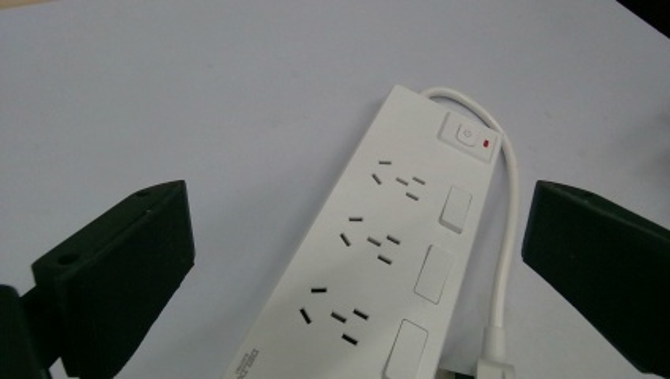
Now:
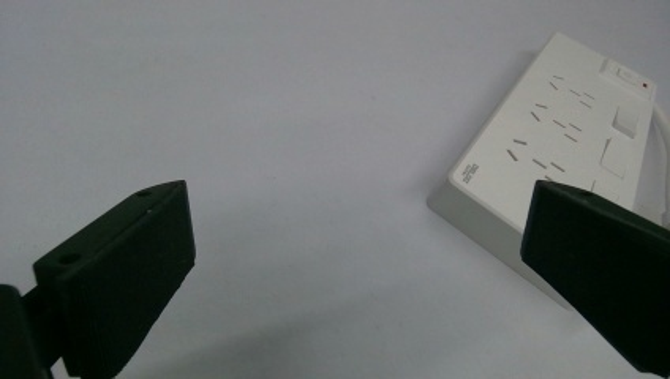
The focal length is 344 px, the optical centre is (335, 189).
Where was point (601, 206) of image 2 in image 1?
on the gripper
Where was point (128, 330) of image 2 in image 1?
on the gripper
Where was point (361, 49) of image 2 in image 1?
[162, 166]
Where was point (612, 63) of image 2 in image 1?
[453, 119]
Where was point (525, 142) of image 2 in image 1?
[325, 289]
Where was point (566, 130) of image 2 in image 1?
[381, 249]
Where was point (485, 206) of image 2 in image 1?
out of view
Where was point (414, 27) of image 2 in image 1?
[236, 106]
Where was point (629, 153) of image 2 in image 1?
[452, 259]
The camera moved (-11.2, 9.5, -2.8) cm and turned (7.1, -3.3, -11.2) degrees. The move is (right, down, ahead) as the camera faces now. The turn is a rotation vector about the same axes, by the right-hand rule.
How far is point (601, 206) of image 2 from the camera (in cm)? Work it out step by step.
Match in image 1: it moves with the camera, so can't triangulate
Estimated depth: about 7.4 cm
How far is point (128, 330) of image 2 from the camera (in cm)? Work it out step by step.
Match in image 1: it moves with the camera, so can't triangulate
Estimated depth: about 6.4 cm
